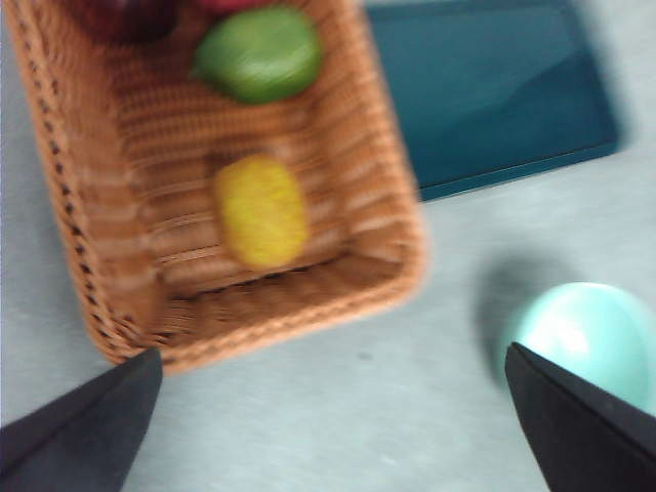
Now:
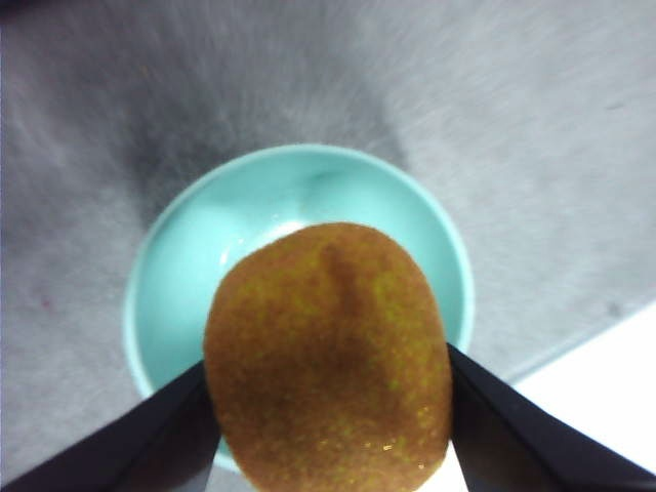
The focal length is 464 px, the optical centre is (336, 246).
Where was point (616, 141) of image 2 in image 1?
out of view
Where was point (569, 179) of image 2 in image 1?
out of view
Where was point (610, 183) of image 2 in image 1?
out of view
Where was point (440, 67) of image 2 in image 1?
[618, 261]
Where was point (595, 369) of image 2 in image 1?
out of view
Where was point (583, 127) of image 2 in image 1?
out of view
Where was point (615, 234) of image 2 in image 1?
out of view
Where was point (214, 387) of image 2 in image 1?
on the gripper
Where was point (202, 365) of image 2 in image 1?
on the gripper
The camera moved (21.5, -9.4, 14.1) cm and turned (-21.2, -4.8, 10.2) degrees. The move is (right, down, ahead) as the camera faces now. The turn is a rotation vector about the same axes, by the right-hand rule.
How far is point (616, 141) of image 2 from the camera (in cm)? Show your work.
Same point in image 1: out of view, so can't triangulate
Depth by eye: about 23.8 cm
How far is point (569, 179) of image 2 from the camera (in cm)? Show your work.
Same point in image 1: out of view, so can't triangulate
Depth by eye: about 23.7 cm
